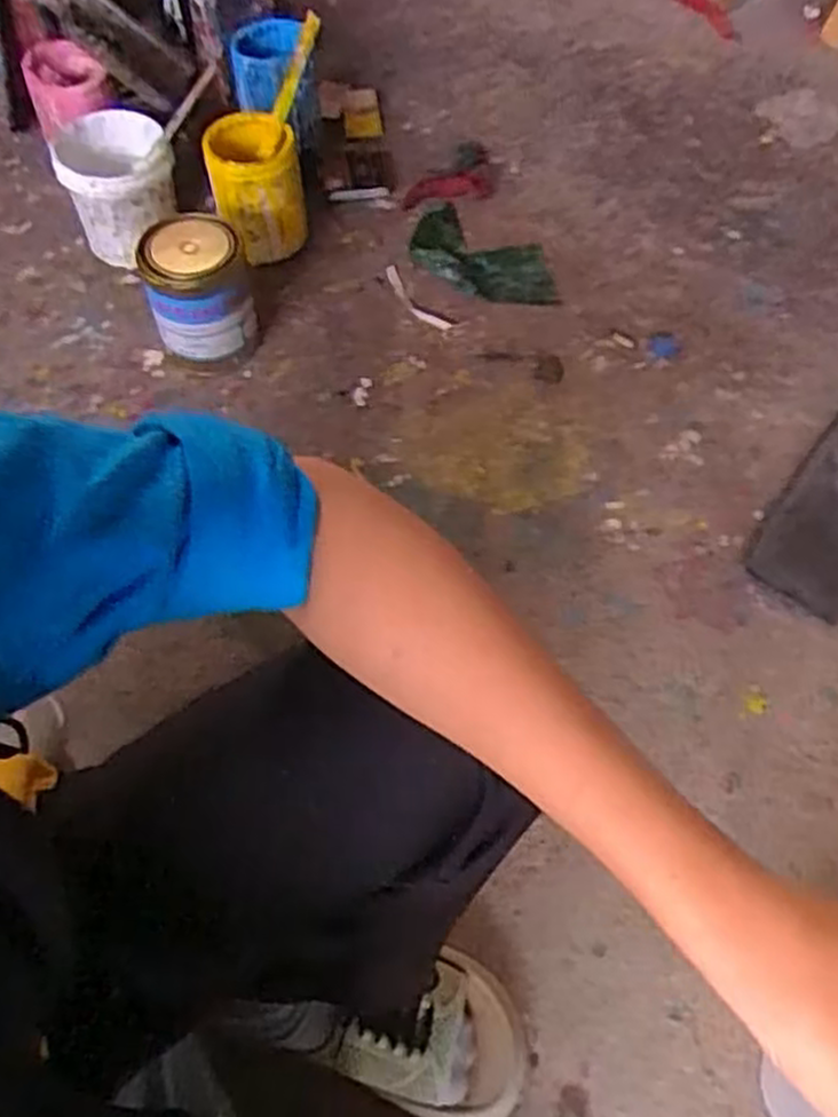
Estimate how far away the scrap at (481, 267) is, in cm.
105.0
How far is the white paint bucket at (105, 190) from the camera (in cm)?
101.2
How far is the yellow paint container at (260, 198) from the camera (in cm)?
101.9
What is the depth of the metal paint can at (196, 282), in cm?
91.3
